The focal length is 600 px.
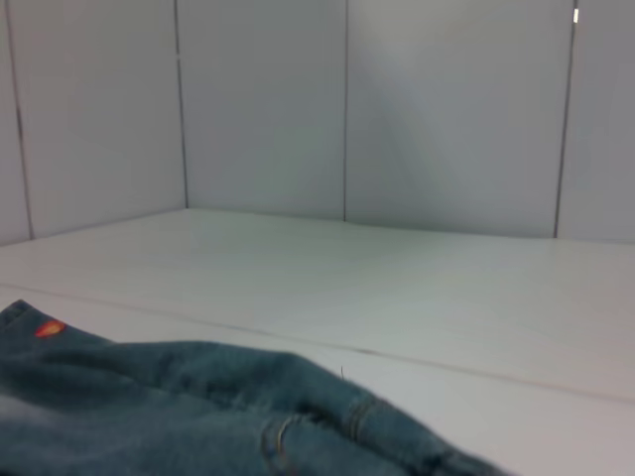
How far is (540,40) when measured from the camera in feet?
3.069

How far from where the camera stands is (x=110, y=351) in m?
0.455

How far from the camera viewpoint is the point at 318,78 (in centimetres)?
110.8

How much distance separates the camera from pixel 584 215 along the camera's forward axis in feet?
3.174

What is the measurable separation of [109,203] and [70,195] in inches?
3.33

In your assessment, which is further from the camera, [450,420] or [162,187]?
[162,187]

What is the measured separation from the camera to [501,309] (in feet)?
2.132

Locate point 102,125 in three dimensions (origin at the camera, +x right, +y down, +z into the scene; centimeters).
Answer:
(-39.9, -20.6, 109.1)

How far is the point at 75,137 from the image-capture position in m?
1.048

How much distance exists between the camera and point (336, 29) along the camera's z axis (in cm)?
107.4

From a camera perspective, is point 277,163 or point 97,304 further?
point 277,163

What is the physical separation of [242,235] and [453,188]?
375mm

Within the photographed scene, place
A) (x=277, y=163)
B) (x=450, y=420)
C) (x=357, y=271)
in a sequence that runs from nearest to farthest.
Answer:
(x=450, y=420) → (x=357, y=271) → (x=277, y=163)

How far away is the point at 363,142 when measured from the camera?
1095 mm

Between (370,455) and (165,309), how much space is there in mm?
390

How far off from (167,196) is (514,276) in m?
0.754

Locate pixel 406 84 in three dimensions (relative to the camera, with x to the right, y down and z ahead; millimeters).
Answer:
(142, -267, 1039)

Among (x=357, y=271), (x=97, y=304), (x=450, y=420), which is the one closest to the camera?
(x=450, y=420)

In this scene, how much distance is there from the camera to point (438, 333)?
57.8 cm

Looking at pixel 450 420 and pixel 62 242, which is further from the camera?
pixel 62 242

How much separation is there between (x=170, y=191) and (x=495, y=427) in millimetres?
987

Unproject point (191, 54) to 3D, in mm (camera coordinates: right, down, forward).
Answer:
(-265, -374, 1217)

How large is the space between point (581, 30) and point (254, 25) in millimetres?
577
